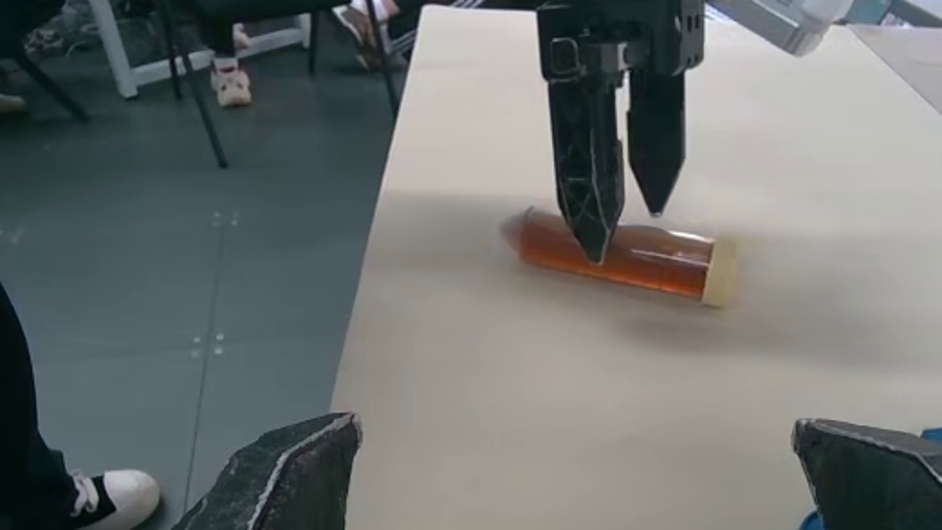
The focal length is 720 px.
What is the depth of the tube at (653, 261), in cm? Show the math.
Physical span ≈ 10.2 cm
Opposite edges: (508, 239), (736, 275)
Span in pixels = √((736 − 508)² + (275 − 239)²) = 231 px
Depth = focal length × physical span / span in pixels = 720 × 10.2 / 231 = 31.8 cm
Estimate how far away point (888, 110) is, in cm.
49.6
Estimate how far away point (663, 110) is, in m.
0.312
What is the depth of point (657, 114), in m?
0.313
